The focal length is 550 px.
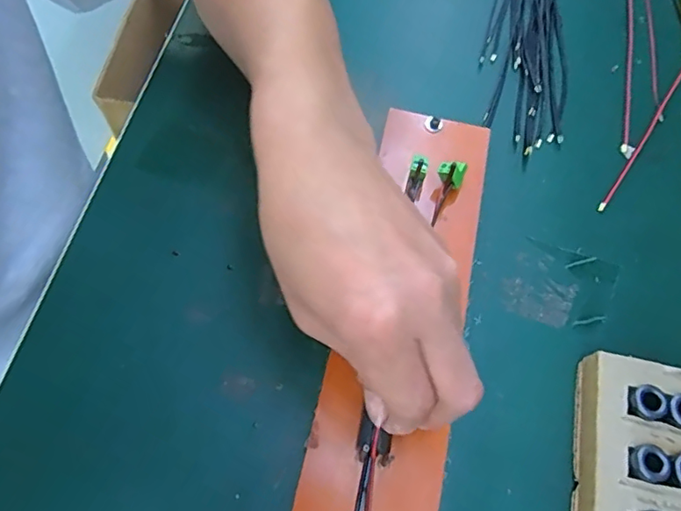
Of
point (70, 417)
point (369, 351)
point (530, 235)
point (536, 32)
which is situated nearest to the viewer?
point (369, 351)

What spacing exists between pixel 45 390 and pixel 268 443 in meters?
0.127

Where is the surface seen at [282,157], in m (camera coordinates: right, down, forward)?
(-0.025, -0.043, 0.241)

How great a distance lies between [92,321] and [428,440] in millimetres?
202

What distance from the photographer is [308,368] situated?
313 mm

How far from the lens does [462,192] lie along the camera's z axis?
0.350 m

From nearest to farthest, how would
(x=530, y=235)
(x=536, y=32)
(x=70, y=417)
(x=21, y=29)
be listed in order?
(x=21, y=29), (x=70, y=417), (x=530, y=235), (x=536, y=32)

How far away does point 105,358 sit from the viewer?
1.038 ft

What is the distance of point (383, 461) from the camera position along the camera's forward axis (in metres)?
0.285

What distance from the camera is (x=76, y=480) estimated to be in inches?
11.31

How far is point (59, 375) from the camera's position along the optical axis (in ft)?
1.020

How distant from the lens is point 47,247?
1.155ft

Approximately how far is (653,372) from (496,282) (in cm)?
9.8

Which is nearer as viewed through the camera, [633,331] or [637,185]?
[633,331]

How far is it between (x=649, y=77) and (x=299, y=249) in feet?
1.135

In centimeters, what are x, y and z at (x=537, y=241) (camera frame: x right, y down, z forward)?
(12.8, -0.9, 35.4)

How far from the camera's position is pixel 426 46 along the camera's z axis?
17.42 inches

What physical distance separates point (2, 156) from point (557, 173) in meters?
0.341

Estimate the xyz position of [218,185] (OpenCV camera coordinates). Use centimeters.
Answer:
(-7.9, -4.5, 35.8)

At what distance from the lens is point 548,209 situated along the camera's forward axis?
0.367 meters

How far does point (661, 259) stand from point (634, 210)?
0.038 metres

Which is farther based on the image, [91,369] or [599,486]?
[91,369]
